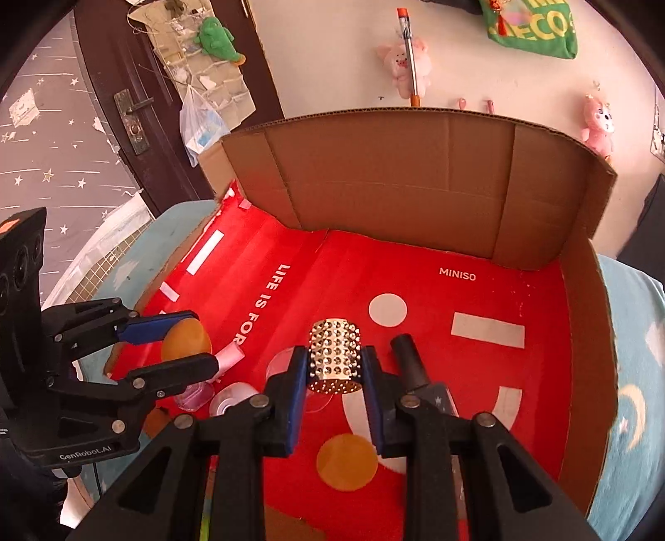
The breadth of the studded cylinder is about 23 mm.
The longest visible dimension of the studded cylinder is 36 mm.
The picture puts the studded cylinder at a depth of 110 mm.
